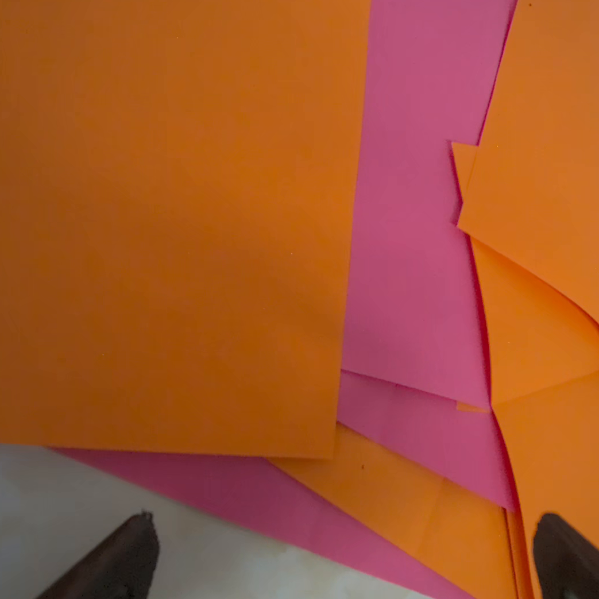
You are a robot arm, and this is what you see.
The distance from the gripper fingertips to the orange sheet located at 592,460 is what (centimetres)? Answer: 14.3 centimeters
